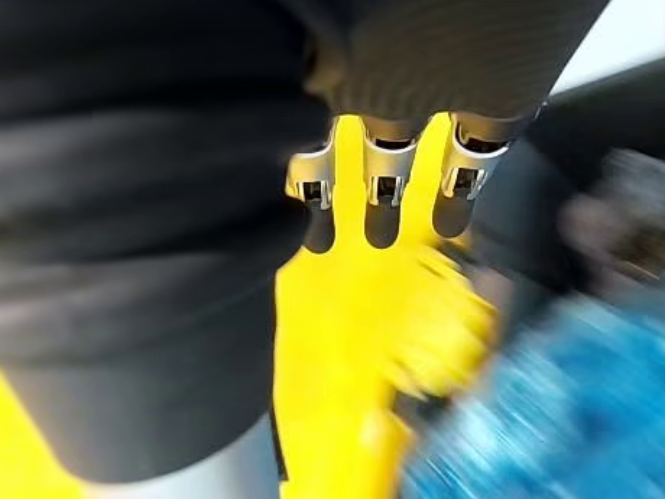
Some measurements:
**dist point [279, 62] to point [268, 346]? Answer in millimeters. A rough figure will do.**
40 mm.

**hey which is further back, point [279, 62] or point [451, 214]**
Point [451, 214].

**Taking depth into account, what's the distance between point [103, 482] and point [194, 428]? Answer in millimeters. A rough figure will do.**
15 mm.

